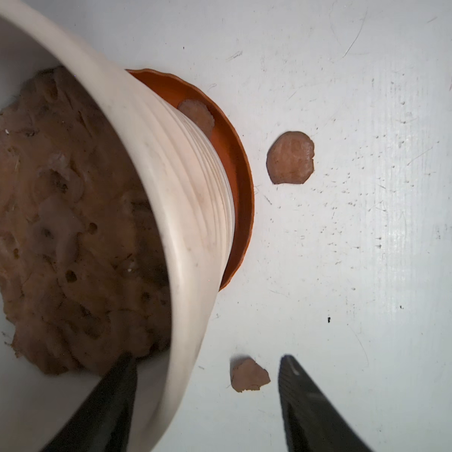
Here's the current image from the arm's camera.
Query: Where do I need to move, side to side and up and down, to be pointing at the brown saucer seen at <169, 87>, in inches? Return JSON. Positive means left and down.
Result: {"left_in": 1.4, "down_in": -3.4}
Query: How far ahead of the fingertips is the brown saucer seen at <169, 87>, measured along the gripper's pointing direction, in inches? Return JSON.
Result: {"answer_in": 7.6}
